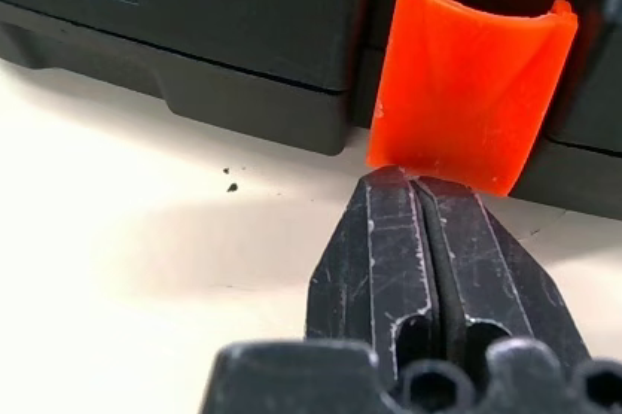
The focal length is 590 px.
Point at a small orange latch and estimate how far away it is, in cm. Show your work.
Pixel: (472, 87)
Opposite edges: (383, 64), (551, 102)
Size in the image = sqrt((551 - 383)^2 + (102 - 64)^2) = 172 px
Actual size ≈ 2.7 cm
Depth = focal length * actual size / size in the image = 590 * 2.7 / 172 = 9.3 cm
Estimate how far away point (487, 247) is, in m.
0.071
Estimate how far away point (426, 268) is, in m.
0.067
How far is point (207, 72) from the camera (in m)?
0.109
